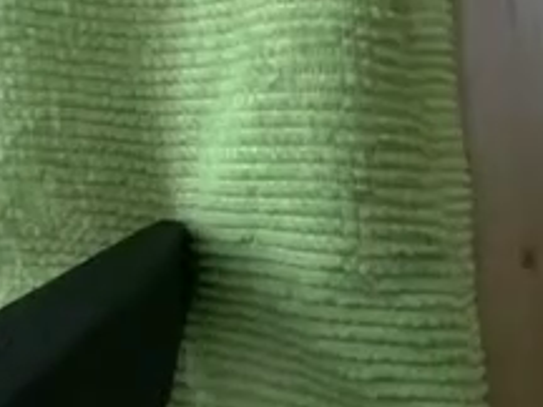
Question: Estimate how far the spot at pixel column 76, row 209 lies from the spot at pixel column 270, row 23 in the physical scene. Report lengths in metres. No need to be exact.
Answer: approximately 0.04 metres

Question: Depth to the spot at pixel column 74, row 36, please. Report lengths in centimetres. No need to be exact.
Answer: approximately 11 centimetres

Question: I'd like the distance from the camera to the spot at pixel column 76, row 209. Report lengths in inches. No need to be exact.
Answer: approximately 5 inches

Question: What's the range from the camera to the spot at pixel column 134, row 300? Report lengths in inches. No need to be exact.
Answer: approximately 3 inches

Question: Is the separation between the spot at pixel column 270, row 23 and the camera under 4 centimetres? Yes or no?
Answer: no

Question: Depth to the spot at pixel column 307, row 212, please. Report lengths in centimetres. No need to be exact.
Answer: approximately 10 centimetres

